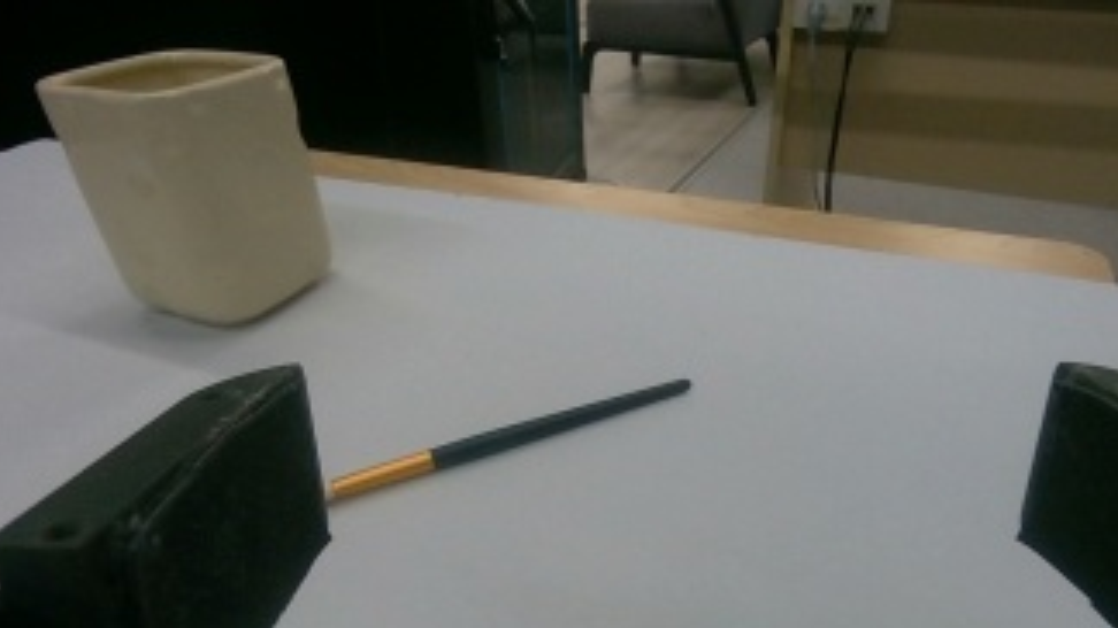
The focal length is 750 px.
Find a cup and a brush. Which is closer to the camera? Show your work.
Cup: pixel (198, 184), depth ≈ 31.6 cm
Brush: pixel (512, 436), depth ≈ 28.2 cm
Compare the depths: 28.2 < 31.6
Closer: brush
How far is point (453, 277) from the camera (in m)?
0.402
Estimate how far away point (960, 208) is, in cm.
181.4
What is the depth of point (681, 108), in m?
3.301
